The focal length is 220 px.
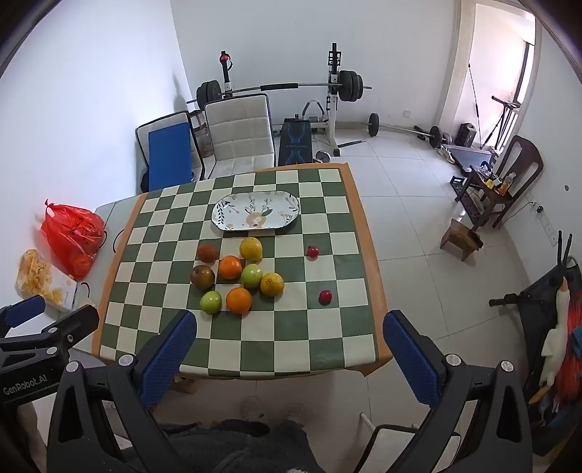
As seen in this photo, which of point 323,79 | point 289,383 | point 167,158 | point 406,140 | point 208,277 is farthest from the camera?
point 406,140

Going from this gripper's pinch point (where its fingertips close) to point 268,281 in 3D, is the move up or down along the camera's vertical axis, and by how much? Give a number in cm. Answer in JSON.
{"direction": "down", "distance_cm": 4.3}

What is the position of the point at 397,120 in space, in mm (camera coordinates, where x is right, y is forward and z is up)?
(1343, 2238, 1568)

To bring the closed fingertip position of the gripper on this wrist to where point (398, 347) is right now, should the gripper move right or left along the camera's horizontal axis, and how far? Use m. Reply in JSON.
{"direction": "right", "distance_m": 0.053}

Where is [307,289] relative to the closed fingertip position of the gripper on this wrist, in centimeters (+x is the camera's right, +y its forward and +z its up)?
(4.4, 42.6, -6.9)

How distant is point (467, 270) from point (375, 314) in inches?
54.17

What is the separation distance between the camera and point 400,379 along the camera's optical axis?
3.155 feet

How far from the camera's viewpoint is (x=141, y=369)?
0.06 m

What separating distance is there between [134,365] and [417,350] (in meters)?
0.12

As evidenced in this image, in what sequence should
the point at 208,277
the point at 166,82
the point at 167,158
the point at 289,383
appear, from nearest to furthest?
1. the point at 208,277
2. the point at 289,383
3. the point at 167,158
4. the point at 166,82

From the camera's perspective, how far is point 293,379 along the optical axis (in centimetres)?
102.4

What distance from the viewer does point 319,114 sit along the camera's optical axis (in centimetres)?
211.7

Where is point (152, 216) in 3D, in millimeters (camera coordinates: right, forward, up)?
(-518, 731, 115)

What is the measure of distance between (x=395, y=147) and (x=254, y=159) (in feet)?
5.64

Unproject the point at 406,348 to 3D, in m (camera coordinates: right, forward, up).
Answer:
(0.054, 0.086, -0.047)

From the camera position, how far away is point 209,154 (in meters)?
2.20

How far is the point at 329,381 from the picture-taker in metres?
1.01

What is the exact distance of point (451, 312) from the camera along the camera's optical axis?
114.0cm

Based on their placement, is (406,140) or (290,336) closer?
(290,336)

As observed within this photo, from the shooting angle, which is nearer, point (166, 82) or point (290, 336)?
point (290, 336)

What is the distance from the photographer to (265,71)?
1.74 meters

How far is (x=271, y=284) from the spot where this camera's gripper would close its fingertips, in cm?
39.5

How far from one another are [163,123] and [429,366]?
61.43 inches

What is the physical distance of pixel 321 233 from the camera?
64.6 centimetres

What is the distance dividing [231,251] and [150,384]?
0.58m

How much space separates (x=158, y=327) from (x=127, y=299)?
0.539 feet

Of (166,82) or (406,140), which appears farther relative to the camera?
(406,140)
